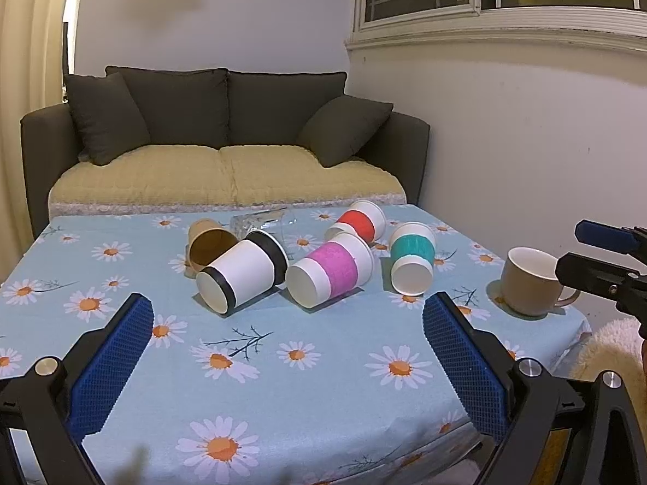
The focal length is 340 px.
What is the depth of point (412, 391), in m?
0.260
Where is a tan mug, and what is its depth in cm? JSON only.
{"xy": [533, 289], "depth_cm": 33.5}
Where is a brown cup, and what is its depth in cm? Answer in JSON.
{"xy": [211, 240], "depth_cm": 42.7}
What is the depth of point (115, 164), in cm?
96.3
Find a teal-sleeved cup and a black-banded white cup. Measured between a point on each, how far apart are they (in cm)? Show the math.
Teal-sleeved cup: pixel (411, 245), depth ≈ 42.3 cm
Black-banded white cup: pixel (253, 265), depth ≈ 36.6 cm
Gap across the image ≈ 20.0 cm
Depth gap = 42.3 - 36.6 = 5.7 cm
Straight-line distance = √(gap across the image² + depth gap²) = √(20.0² + 5.7²) = 20.8 cm
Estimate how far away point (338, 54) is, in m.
1.595
